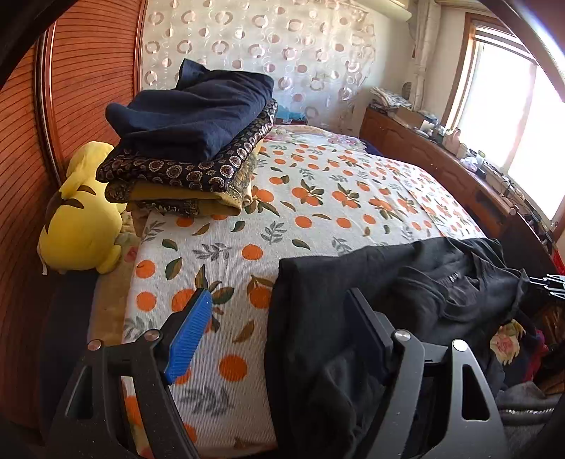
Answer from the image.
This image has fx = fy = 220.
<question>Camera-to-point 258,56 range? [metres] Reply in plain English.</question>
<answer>The z-distance from the camera to point 258,56 is 1.435 m.</answer>
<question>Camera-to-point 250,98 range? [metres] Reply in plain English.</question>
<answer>The z-distance from the camera to point 250,98 is 0.257 m.</answer>
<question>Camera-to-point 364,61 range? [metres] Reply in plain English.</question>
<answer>The z-distance from the camera to point 364,61 is 1.509 m.</answer>
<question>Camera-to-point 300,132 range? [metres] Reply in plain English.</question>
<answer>The z-distance from the camera to point 300,132 is 1.291 m.</answer>
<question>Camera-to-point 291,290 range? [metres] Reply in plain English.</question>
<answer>The z-distance from the camera to point 291,290 is 0.164 m.</answer>
